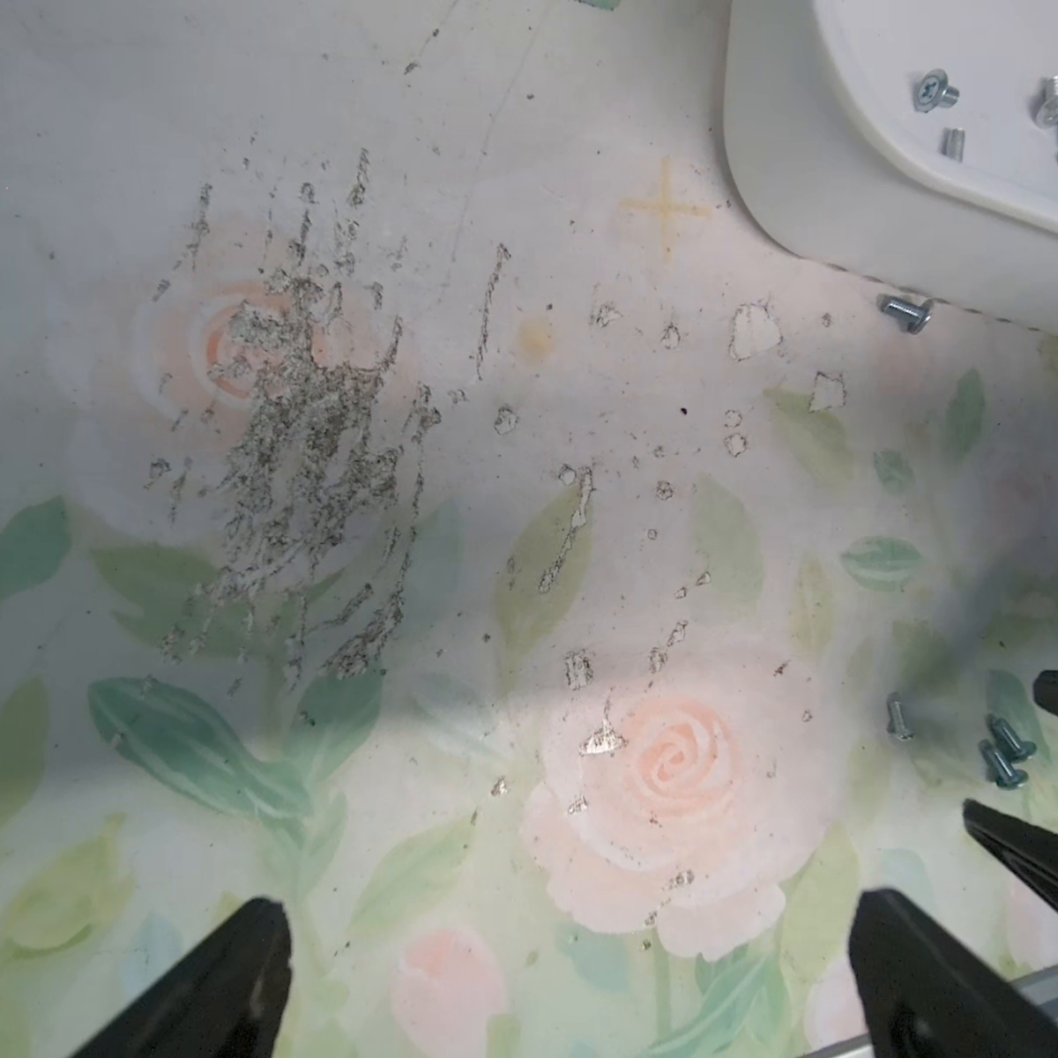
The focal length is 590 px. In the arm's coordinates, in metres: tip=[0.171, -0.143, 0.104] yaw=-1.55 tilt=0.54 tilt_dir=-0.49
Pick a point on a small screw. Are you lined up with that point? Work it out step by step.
Small screw: pixel (912, 314)
Where the gripper would land: (489, 729)
Offset right in the image ~ 0.158 m
Offset up in the image ~ 0.135 m
Image right, in the arm's axes = (cos(yaw), sin(yaw)) = (cos(-1.55), sin(-1.55)) = (0.021, -1.000)
Image up, in the arm's axes = (-sin(yaw), cos(yaw)) = (1.000, 0.021)
Move = offset right * image right + offset up * image up = 0.158 * (0.021, -1.000) + 0.135 * (1.000, 0.021) = (0.138, -0.155) m
Target = tip + move = (0.171, -0.143) + (0.138, -0.155) = (0.309, -0.298) m
Length of the move = sqrt(0.138**2 + (-0.155)**2) = 0.208 m
Lined up (within 0.02 m)? 0.208 >= 0.02, so no
